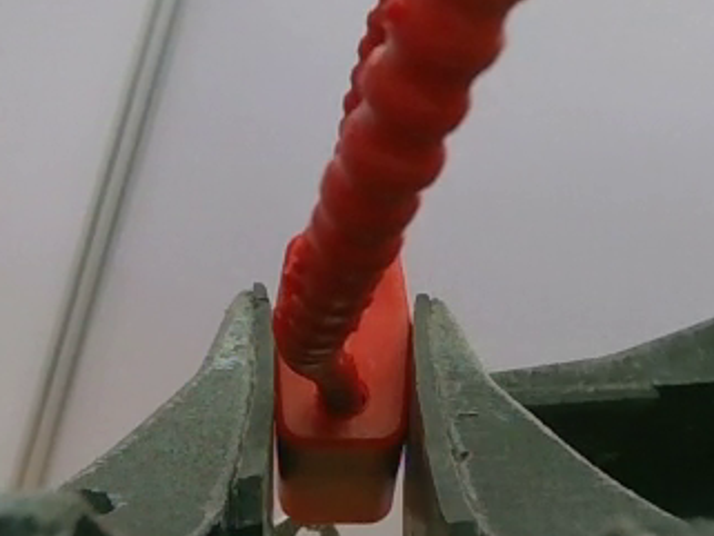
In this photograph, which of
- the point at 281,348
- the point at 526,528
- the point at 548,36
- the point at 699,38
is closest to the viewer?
the point at 526,528

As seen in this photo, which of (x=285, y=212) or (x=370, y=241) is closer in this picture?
(x=370, y=241)

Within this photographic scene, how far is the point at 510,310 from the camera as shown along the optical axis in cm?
89.5

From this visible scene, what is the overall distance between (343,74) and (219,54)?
0.158 meters

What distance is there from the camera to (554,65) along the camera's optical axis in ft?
2.909

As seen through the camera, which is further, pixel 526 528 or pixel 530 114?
pixel 530 114

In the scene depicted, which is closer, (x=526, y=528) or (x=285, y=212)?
(x=526, y=528)

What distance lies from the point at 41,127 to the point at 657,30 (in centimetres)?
61.5

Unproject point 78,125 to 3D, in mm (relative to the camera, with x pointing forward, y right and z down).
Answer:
(1034, -301, -155)

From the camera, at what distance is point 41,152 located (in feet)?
3.271

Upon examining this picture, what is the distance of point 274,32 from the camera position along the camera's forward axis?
3.344 ft

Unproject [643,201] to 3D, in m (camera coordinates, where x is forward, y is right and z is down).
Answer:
(0.847, 0.254, -0.060)

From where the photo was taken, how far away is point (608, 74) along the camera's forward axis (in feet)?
2.839

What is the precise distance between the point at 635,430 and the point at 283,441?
0.370 feet

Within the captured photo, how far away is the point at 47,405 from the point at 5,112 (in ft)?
1.148

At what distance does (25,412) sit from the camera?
1091 mm

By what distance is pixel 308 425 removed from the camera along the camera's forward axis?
0.116 m

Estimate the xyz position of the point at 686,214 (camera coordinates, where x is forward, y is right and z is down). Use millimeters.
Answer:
(831, 286, -47)

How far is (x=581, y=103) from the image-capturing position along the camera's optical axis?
2.867ft

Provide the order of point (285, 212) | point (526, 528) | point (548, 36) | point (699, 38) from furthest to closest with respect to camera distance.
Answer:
1. point (285, 212)
2. point (548, 36)
3. point (699, 38)
4. point (526, 528)

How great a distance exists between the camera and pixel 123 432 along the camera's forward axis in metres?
1.076

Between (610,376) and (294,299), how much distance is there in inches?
3.60

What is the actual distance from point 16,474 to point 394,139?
112.6 centimetres
